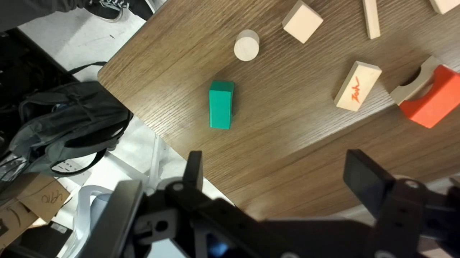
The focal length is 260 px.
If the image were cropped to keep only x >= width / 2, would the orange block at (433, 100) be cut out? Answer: No
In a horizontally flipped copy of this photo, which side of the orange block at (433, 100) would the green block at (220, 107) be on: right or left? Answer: Right
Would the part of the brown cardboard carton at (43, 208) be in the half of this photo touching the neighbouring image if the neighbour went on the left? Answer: Yes
